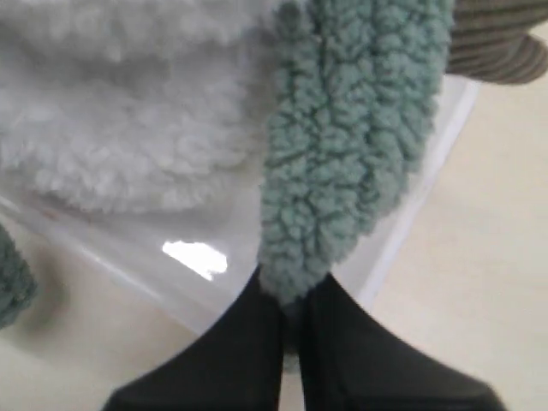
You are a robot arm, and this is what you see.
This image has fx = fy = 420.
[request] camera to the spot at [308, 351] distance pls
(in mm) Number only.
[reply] 91
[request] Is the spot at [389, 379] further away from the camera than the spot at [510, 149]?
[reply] Nope
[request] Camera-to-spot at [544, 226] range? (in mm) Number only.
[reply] 220
